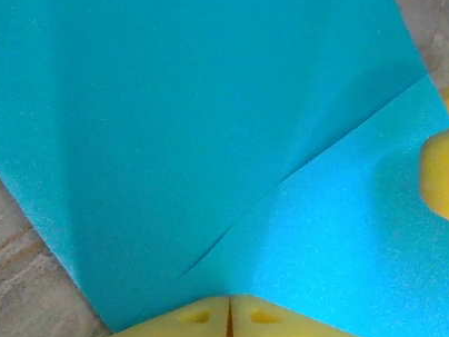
> What two moves in the plane normal to the approach direction would put the TCP in line with the paper @ column 193, row 76? Round it.
left: 1 centimeter and up: 5 centimeters
